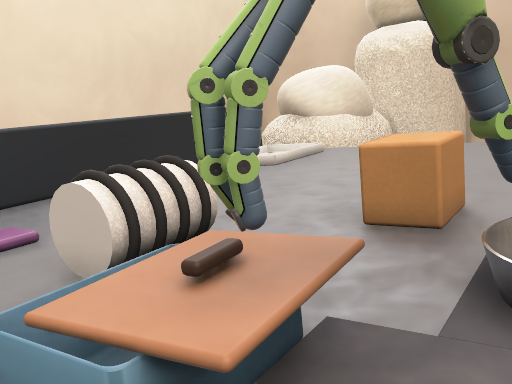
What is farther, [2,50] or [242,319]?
[2,50]

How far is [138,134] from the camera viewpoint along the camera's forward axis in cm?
133.3

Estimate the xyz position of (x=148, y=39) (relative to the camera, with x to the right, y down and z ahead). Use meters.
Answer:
(-0.496, -0.704, 2.236)

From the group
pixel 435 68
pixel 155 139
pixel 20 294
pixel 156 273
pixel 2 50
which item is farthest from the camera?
pixel 435 68

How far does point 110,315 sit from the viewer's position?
24.0 centimetres

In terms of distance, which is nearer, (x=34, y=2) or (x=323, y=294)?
(x=323, y=294)

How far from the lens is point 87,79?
1970 millimetres

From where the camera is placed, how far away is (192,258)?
0.27m

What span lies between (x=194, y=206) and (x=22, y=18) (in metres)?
1.55

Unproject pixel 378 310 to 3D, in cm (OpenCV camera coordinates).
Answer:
(9.4, 9.1, 37.2)

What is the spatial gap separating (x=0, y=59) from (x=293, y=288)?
69.50 inches

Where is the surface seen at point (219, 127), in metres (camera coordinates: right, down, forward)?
(-0.016, -0.028, 0.214)

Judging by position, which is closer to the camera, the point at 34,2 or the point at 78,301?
the point at 78,301

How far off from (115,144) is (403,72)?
4.442ft

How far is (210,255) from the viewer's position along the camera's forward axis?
0.916ft

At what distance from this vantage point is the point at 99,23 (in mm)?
2013

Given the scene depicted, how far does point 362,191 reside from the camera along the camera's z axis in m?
0.61

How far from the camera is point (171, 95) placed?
236.5cm

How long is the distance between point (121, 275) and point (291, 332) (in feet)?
0.38

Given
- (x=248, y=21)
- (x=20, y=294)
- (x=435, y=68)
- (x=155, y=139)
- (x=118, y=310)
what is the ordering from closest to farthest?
(x=248, y=21), (x=118, y=310), (x=20, y=294), (x=155, y=139), (x=435, y=68)

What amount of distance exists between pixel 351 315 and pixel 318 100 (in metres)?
1.52

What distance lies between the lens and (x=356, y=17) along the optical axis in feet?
8.31

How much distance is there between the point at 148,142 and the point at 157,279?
1.12 meters
